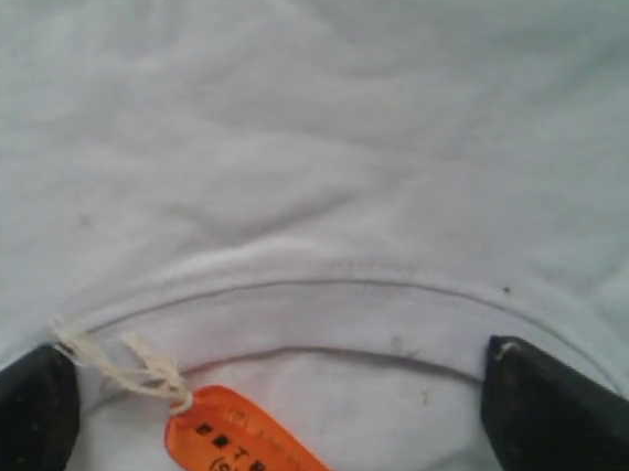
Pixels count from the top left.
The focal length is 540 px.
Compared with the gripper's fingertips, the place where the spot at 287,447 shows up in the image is lower.
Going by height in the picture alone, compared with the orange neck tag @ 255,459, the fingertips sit higher.
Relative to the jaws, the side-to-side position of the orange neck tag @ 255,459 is 0.5 centimetres to the left.
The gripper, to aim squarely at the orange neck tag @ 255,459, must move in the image down.
